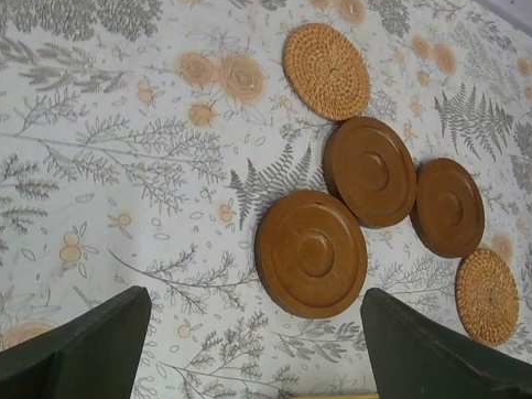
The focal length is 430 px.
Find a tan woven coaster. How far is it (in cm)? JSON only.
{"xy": [324, 66], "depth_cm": 41.0}
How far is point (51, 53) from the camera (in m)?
0.292
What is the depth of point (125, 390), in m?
0.122
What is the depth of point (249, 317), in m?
0.333
